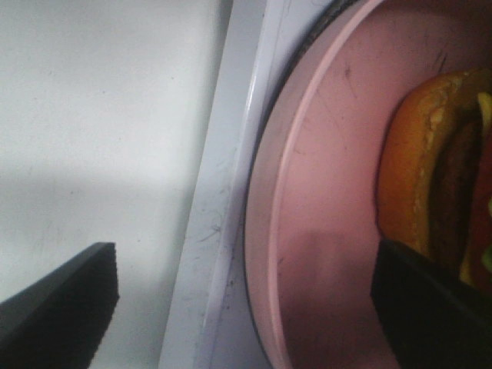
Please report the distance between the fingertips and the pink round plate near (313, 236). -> 5.6 cm
